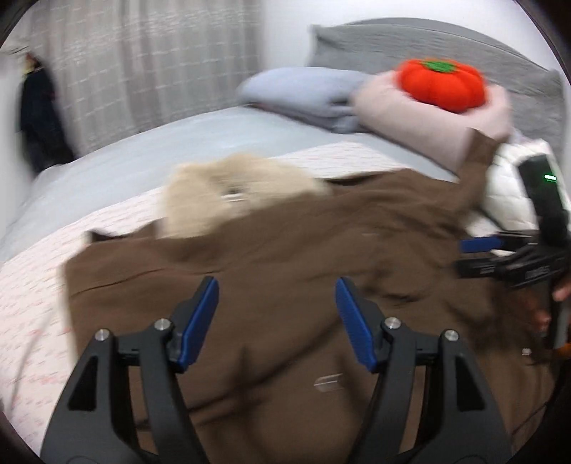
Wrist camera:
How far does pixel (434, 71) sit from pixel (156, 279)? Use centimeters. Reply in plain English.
A straight line from pixel (156, 279) to pixel (434, 71) would be 91.1 centimeters long.

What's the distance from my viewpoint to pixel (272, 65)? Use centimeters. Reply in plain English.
The depth of pixel (272, 65) is 182.3 centimeters.

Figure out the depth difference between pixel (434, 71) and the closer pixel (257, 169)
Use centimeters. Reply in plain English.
Pixel (434, 71) is farther from the camera than pixel (257, 169) by 11.4 centimeters.

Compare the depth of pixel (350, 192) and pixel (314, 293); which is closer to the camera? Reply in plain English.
Pixel (350, 192) and pixel (314, 293) differ in depth, and the closer of them is pixel (314, 293).

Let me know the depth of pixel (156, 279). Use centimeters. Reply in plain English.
Measured from the camera, pixel (156, 279) is 18.3 centimeters away.

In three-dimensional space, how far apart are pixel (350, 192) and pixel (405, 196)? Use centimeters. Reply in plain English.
In the real scene, pixel (350, 192) and pixel (405, 196) are separated by 9.9 centimeters, point to point.

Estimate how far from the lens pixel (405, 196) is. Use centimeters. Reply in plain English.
The distance from the camera to pixel (405, 196) is 32.3 centimeters.

